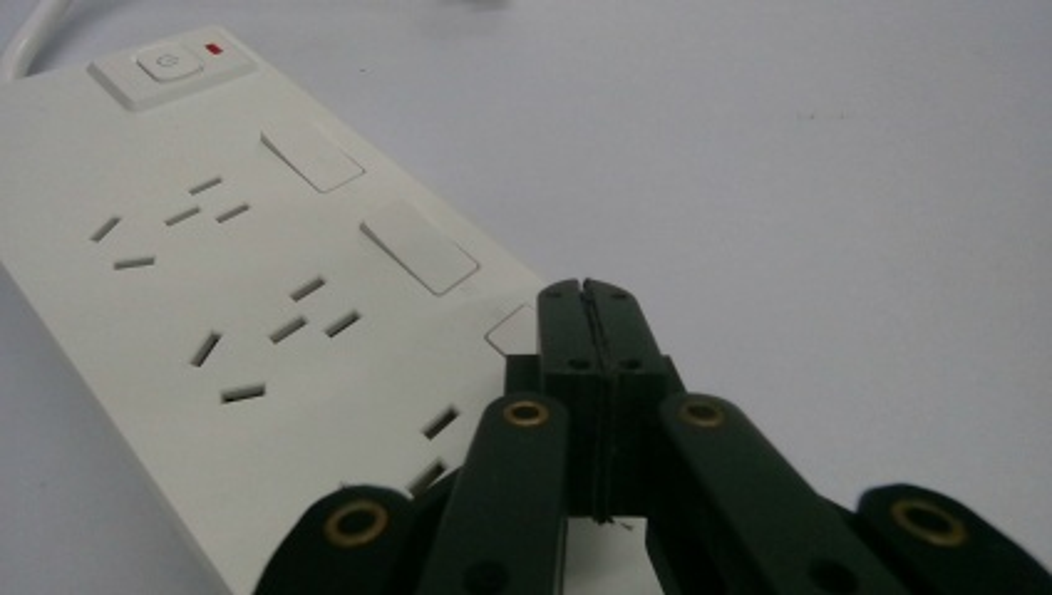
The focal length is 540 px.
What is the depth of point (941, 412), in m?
0.149
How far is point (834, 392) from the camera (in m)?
0.149
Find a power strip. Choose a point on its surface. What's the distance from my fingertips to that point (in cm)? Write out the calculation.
Where the fingertips would meet: pixel (572, 333), depth ≈ 11.4 cm
Power strip: pixel (286, 313), depth ≈ 11.6 cm
Forward = object depth - fingertip depth = 11.6 - 11.4 = 0.2 cm
Right of the fingertips ≈ -6.1 cm
Down from the fingertips ≈ -0.4 cm
Distance = √(forward² + right² + down²) = √(0.2² + (-6.1)² + (-0.4)²) = 6.1 cm
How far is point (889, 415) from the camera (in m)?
0.147
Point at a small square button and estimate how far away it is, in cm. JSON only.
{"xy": [164, 60], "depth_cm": 15.8}
